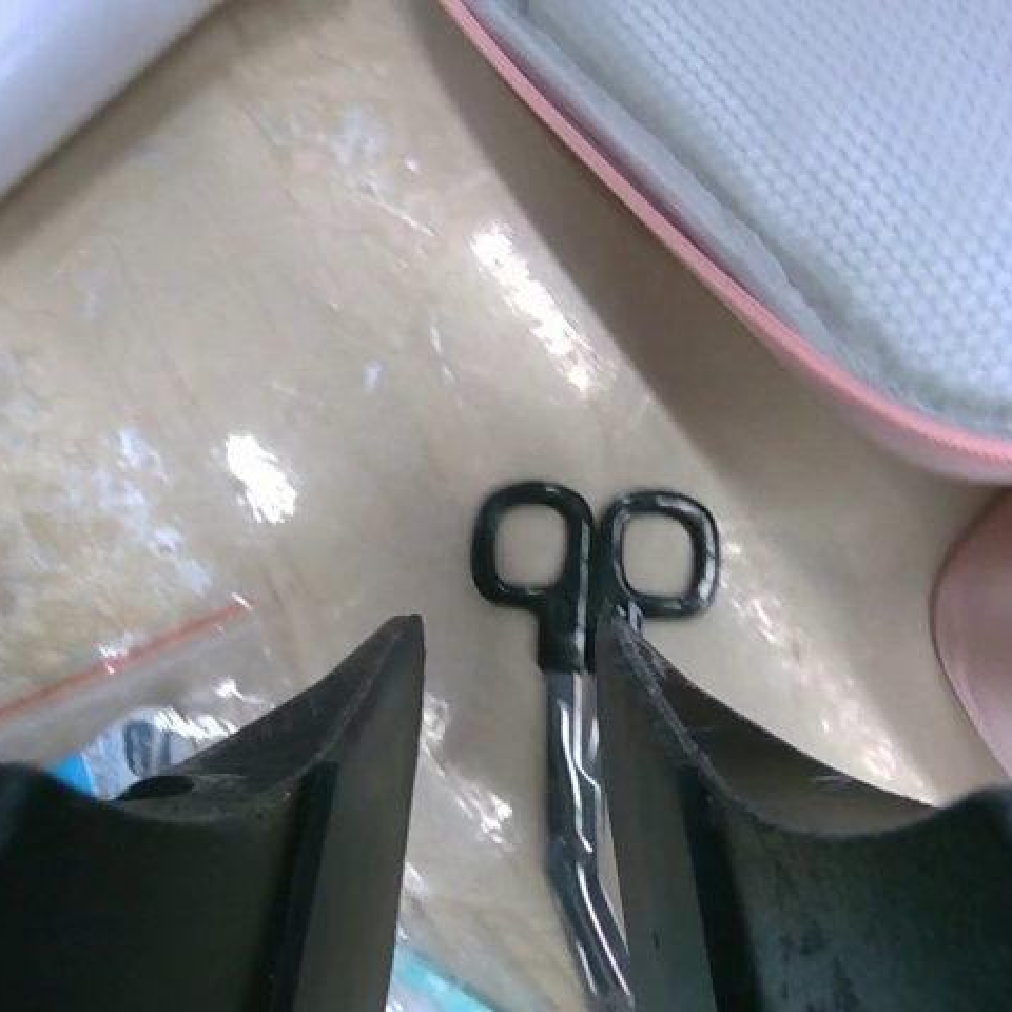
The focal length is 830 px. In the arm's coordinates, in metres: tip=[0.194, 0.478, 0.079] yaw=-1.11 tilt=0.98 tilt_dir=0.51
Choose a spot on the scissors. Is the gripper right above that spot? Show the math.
Scissors: pixel (591, 589)
Where the gripper would land: (523, 613)
Gap right in the picture ≈ 0.018 m
Gap up in the picture ≈ 0.007 m
Picture right, in the arm's axes = (cos(yaw), sin(yaw)) = (cos(-1.11), sin(-1.11)) = (0.445, -0.896)
Picture up, in the arm's axes = (-sin(yaw), cos(yaw)) = (0.896, 0.445)
Move = gap right · picture right + gap up · picture up = 0.018 · (0.445, -0.896) + 0.007 · (0.896, 0.445) = (0.014, -0.013) m
Target = tip + move = (0.194, 0.478) + (0.014, -0.013) = (0.208, 0.465) m
Distance to move = √(0.014² + (-0.013)²) = 0.019 m
Lined up (within 0.02 m)? 0.019 < 0.02, so yes
